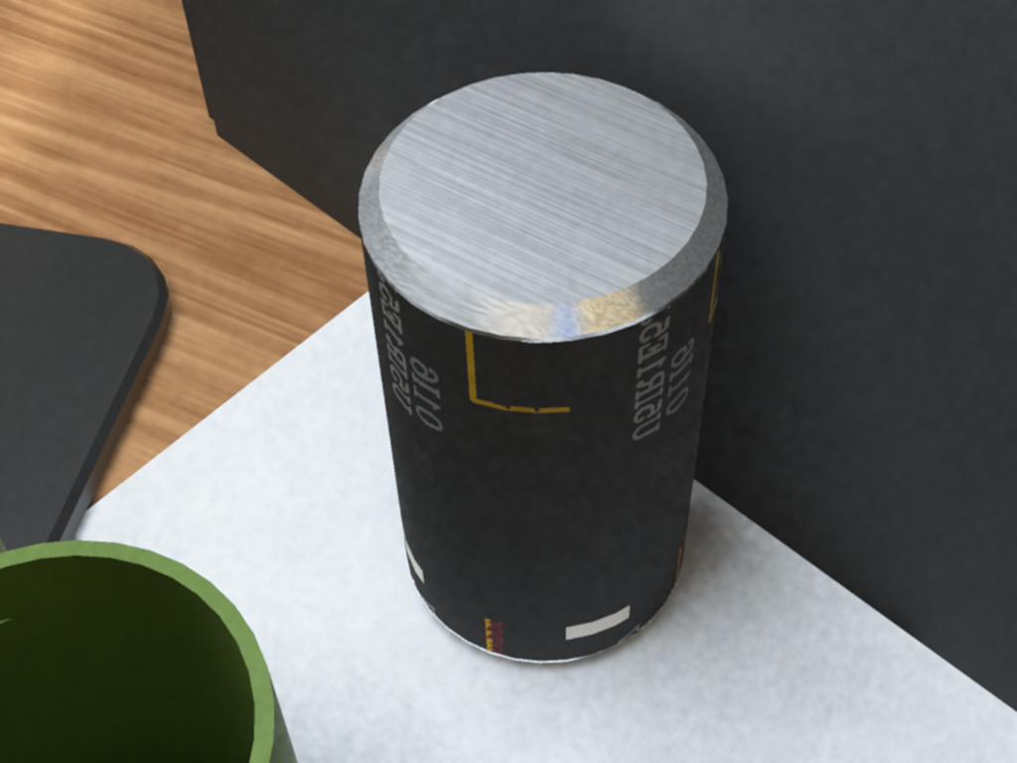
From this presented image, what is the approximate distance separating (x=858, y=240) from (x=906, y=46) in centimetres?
4.6

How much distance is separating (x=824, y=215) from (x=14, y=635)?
6.50 inches

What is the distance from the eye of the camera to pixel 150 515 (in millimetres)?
371

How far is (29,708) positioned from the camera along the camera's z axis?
0.933 ft

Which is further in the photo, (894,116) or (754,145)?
(754,145)

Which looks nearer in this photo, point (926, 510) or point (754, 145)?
point (754, 145)

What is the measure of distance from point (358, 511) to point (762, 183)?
0.452 feet

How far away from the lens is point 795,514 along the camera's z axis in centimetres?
35.1

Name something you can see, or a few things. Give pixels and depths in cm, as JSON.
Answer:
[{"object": "can", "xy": [543, 353], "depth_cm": 25.3}]

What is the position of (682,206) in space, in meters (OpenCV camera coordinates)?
(0.030, -0.030, 0.263)

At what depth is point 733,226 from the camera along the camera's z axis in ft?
0.992

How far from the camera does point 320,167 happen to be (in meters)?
0.419

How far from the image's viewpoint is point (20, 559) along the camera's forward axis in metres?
0.252

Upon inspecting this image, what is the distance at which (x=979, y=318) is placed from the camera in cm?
26.8

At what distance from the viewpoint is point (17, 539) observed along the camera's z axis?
0.356 metres

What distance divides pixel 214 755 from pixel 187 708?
0.021 metres

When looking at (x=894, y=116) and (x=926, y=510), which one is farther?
(x=926, y=510)

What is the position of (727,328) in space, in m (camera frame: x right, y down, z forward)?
(0.047, -0.011, 0.325)
